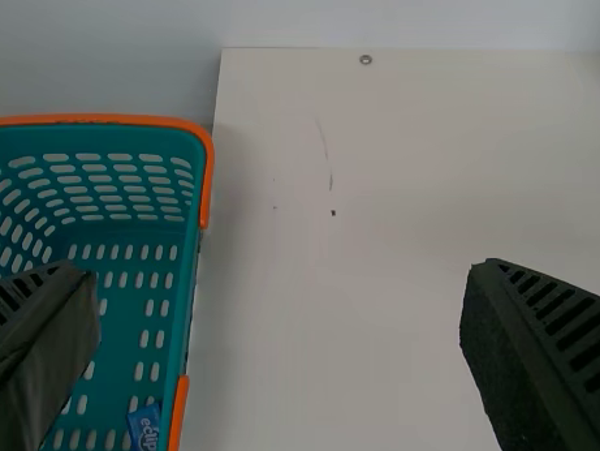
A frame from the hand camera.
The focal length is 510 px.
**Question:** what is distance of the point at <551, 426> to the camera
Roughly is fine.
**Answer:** Maybe 0.07 meters.

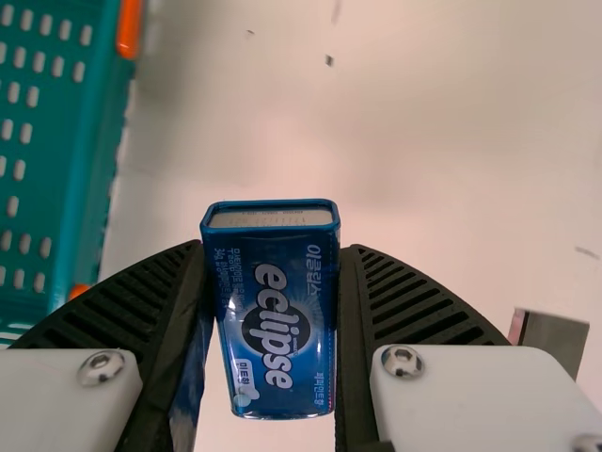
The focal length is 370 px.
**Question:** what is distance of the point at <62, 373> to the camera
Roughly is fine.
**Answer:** Maybe 0.06 meters.

